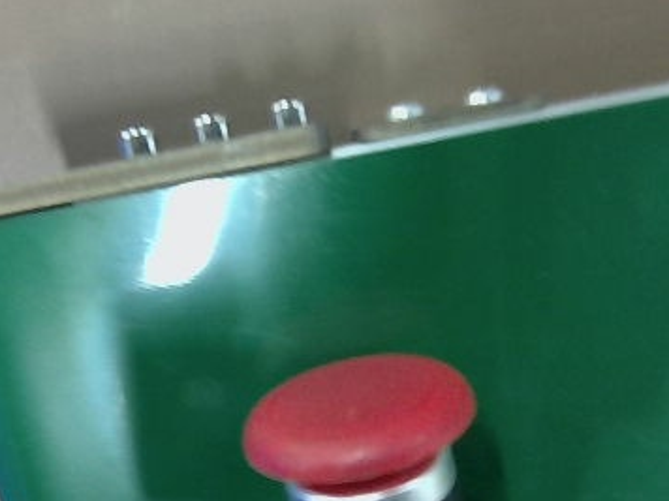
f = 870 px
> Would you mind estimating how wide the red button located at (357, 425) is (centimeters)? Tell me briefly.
Something like 2.5 centimeters.
